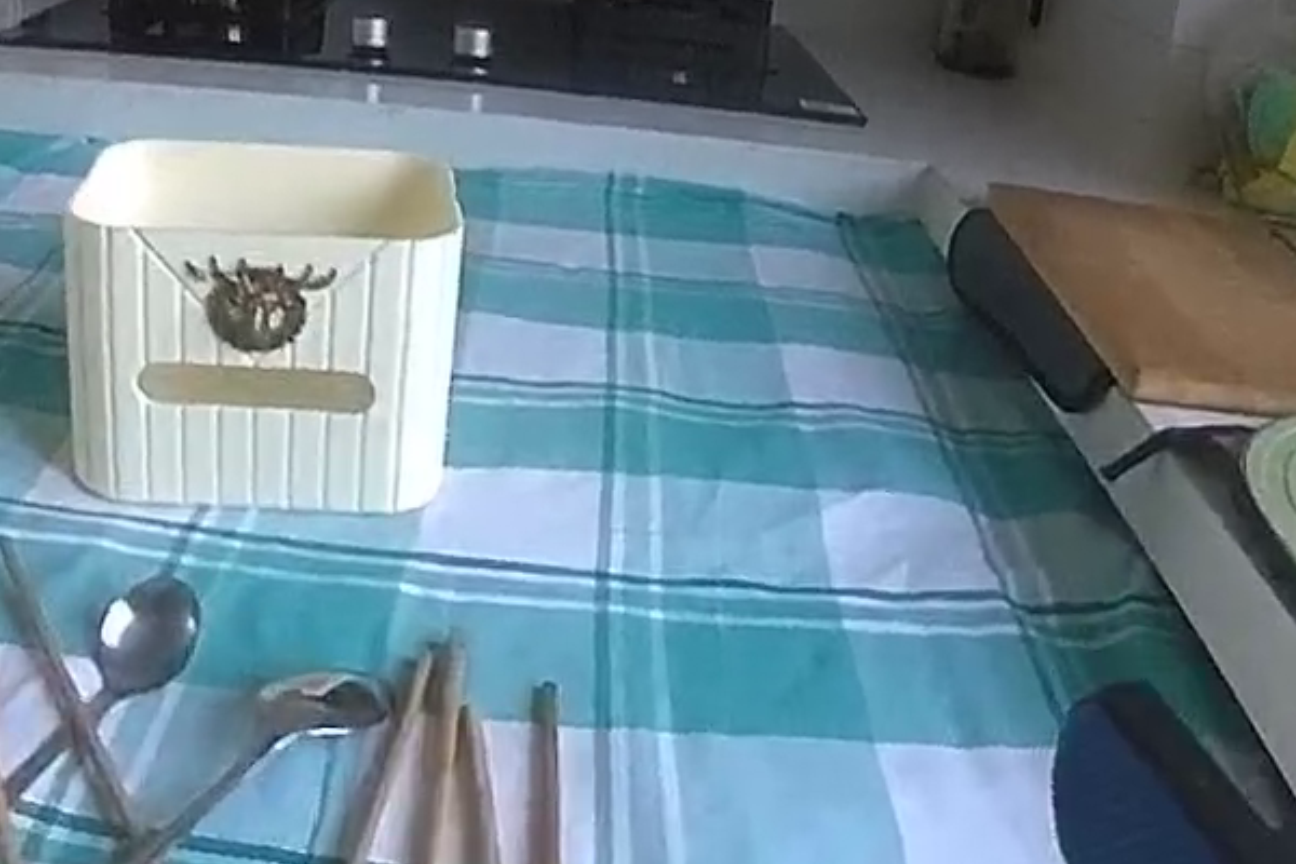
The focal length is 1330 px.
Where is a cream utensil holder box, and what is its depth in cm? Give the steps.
Pixel: (264, 303)
Opposite edges: (68, 318), (454, 335)
Size in the image = √((454 − 68)² + (335 − 318)²) = 386 px
True size ≈ 15.6 cm
Depth = focal length × true size ÷ size in the image = 1330 × 15.6 ÷ 386 = 53.8 cm
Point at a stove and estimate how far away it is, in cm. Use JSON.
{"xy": [180, 1], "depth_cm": 118.7}
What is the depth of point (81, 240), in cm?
50.4
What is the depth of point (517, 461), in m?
0.605
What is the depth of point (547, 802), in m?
0.400
